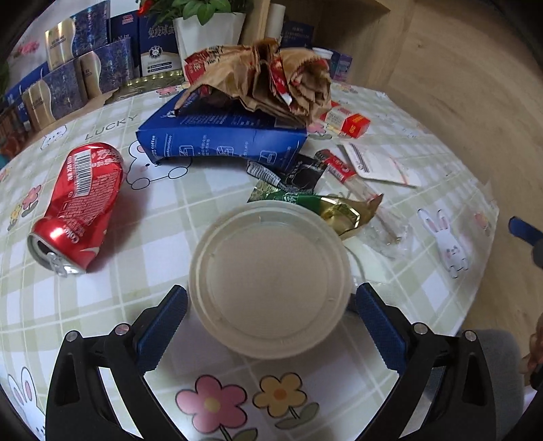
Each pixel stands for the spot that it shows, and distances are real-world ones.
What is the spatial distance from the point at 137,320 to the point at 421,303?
201 millimetres

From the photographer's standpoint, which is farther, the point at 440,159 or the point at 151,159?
the point at 440,159

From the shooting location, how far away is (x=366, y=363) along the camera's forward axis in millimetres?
106

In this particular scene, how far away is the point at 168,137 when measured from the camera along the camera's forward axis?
0.148m

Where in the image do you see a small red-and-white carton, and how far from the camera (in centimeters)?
(350, 122), 25.9 centimeters

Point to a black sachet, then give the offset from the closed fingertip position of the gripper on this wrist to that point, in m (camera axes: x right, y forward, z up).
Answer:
[302,173], offset (0.029, 0.048, 0.080)

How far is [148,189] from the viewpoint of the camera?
163 mm

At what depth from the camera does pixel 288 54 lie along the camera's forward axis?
101mm

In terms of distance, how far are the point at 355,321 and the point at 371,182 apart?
157mm

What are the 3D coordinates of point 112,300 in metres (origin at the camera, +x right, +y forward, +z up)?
(-0.107, 0.105, -0.050)

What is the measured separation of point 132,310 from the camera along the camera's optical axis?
10.5 centimetres

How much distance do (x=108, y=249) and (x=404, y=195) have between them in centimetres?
30.8

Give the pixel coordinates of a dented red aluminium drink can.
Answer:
(78, 207)

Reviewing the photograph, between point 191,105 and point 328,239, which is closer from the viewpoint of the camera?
point 328,239

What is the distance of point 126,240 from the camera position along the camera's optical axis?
5.21 inches

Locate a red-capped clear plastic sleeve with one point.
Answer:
(343, 171)

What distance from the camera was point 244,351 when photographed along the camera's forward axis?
0.102 m

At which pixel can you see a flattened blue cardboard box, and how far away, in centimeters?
(221, 136), 14.7 centimeters

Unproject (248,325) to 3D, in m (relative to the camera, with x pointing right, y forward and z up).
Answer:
(-0.013, 0.113, -0.059)

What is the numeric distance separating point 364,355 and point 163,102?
1.351ft

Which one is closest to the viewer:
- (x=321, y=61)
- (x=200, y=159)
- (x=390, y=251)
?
(x=321, y=61)

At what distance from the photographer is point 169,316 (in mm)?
87

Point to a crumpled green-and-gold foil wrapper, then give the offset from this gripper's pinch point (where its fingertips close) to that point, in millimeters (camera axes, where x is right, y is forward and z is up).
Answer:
(326, 209), offset (39, 10, 46)
